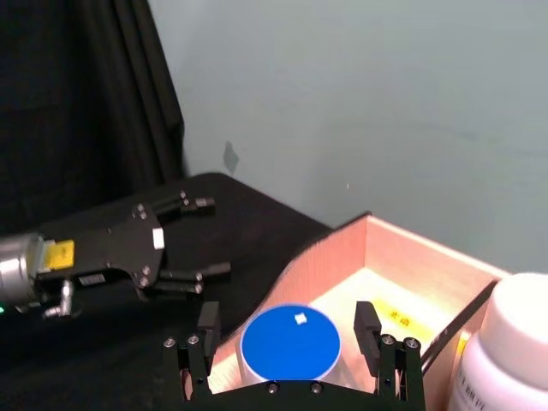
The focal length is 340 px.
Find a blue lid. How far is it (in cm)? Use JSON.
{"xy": [290, 343], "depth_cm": 17.6}
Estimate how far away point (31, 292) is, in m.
0.25
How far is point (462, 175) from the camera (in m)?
0.34
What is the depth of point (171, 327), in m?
0.38
